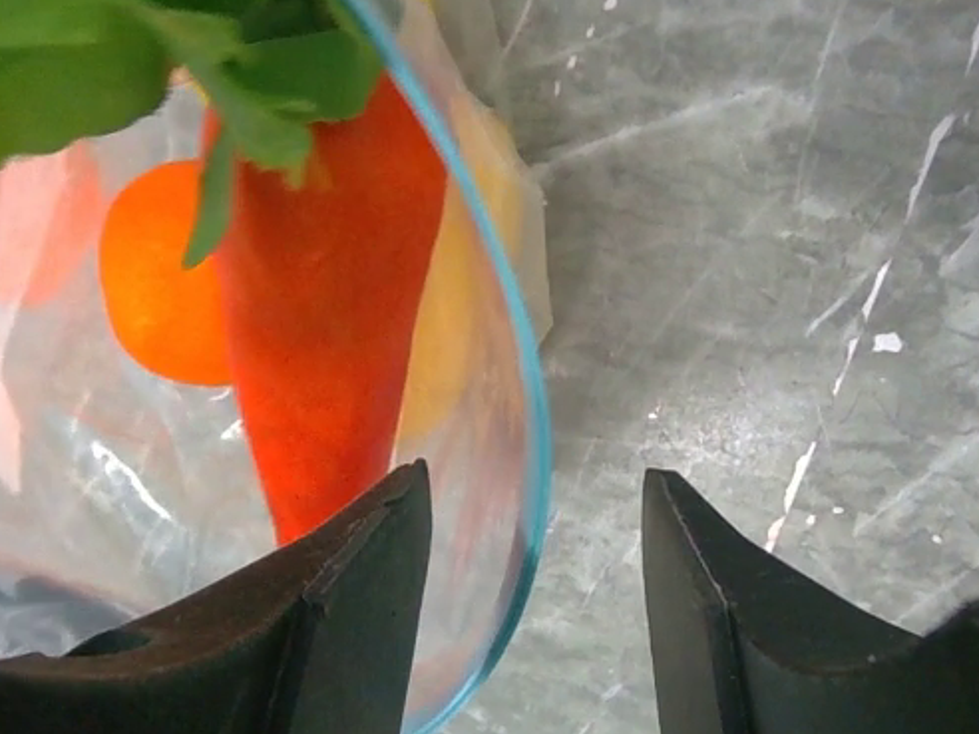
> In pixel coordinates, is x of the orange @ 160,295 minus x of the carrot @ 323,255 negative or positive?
Negative
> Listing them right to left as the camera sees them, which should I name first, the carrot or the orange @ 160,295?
The carrot
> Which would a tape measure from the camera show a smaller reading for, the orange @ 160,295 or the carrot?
The carrot
